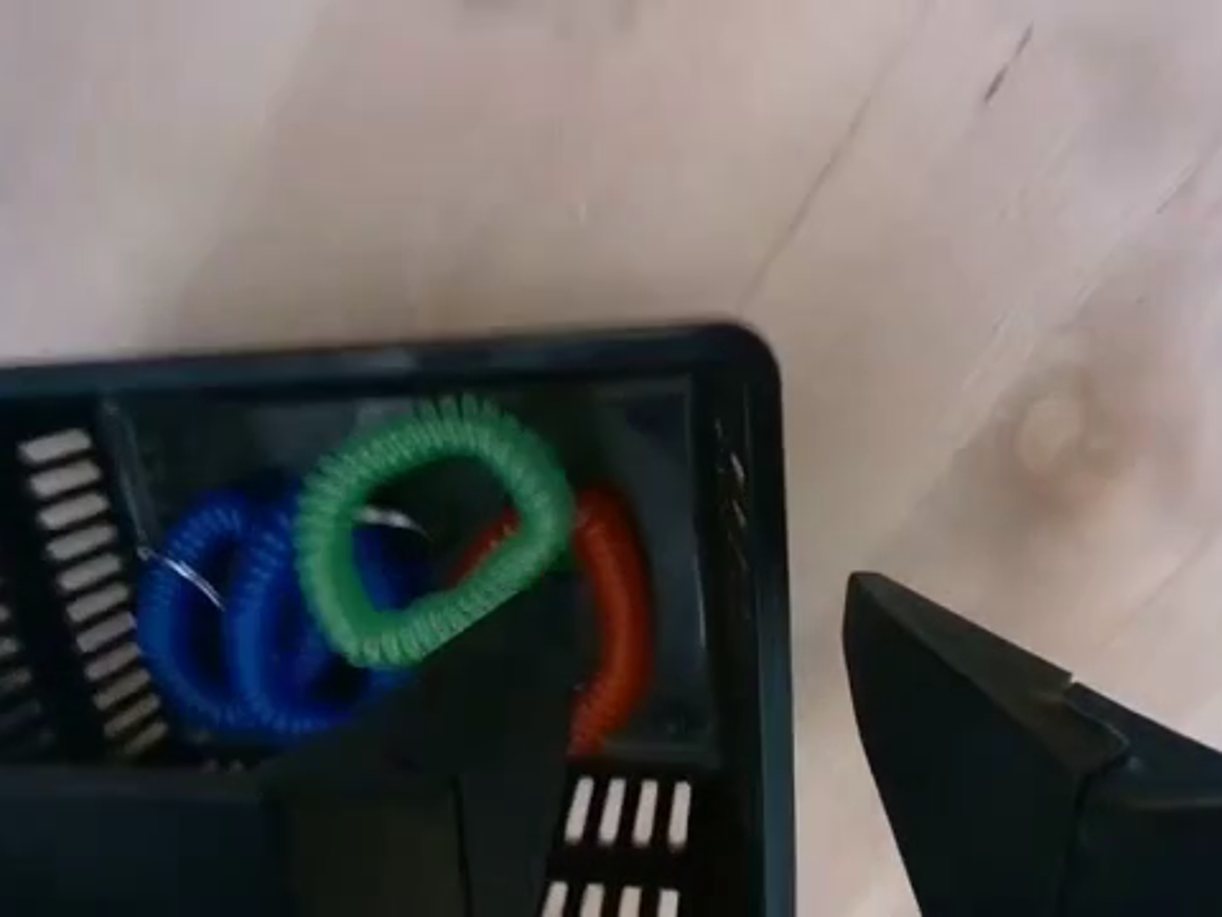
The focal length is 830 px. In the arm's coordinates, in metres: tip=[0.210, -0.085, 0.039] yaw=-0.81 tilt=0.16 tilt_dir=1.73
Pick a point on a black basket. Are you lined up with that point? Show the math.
Black basket: at (1, 475)
Going straight down, the gripper lands at: (722, 499)
Error right in the picture ~ -0.137 m
Error up in the picture ~ 0.005 m
Picture right, in the arm's axes = (cos(yaw), sin(yaw)) = (cos(-0.81), sin(-0.81)) = (0.689, -0.724)
Picture up, in the arm's axes = (-sin(yaw), cos(yaw)) = (0.724, 0.689)
Move = error right * picture right + error up * picture up = -0.137 * (0.689, -0.724) + 0.005 * (0.724, 0.689) = (-0.091, 0.103) m
New position = tip + move = (0.210, -0.085) + (-0.091, 0.103) = (0.119, 0.018) m
Length of the move = sqrt((-0.091)**2 + 0.103**2) = 0.137 m
Lined up (within 0.02 m)? 0.137 >= 0.02, so no
